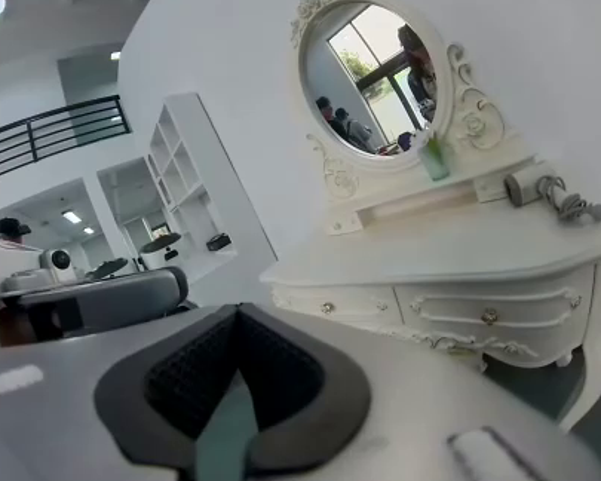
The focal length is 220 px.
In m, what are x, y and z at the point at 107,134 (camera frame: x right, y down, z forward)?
(-2.932, -1.563, 2.335)

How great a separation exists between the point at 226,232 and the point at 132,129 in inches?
113.31

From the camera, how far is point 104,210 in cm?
234.0

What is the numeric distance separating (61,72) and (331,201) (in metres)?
5.08

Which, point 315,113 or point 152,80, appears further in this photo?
point 152,80

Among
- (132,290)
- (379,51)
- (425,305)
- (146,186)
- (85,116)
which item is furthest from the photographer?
(146,186)

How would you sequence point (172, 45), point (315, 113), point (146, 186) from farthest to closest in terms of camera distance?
point (146, 186) > point (172, 45) > point (315, 113)

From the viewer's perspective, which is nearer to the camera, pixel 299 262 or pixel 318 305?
pixel 318 305

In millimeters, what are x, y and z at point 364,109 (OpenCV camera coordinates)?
(249, -451, 723)

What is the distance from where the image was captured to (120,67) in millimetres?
1838

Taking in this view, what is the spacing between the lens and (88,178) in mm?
2144

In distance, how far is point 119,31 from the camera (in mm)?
2024

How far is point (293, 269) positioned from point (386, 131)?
1.901 feet

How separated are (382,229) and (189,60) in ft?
5.09

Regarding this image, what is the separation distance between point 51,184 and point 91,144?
85.1 centimetres

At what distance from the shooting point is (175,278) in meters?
0.12

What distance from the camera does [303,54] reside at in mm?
680

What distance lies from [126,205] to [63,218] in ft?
4.49

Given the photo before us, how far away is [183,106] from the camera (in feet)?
3.70

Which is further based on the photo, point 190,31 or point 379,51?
point 190,31

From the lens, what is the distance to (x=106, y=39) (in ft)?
6.29

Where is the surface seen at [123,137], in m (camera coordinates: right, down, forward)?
(-2.634, -1.503, 2.431)

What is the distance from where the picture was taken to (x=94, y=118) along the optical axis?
2.15 metres
